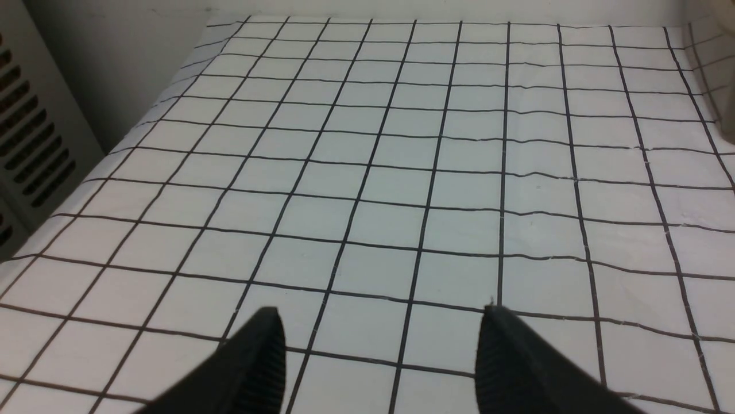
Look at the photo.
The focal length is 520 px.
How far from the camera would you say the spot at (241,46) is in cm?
~54.1 centimetres

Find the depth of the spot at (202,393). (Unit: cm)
~7.9 centimetres

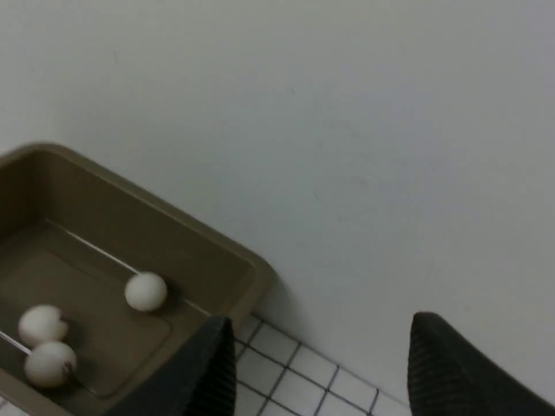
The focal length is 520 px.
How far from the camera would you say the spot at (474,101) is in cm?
~32.3 centimetres

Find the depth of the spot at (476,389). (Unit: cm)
~8.0 centimetres

